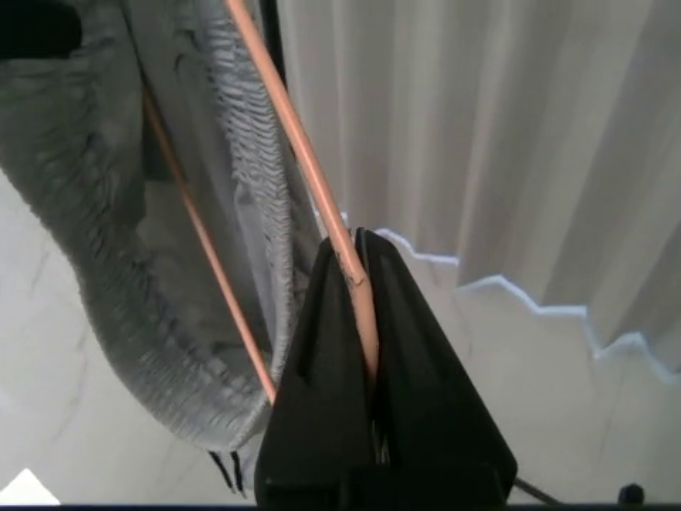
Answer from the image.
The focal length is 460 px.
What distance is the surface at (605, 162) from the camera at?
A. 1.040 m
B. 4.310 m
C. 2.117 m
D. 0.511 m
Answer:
A.
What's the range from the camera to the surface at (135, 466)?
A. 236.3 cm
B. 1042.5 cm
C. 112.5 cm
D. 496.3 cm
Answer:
C.
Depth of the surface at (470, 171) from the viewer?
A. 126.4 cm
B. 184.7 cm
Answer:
A.
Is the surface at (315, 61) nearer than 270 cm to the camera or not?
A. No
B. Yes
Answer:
B.
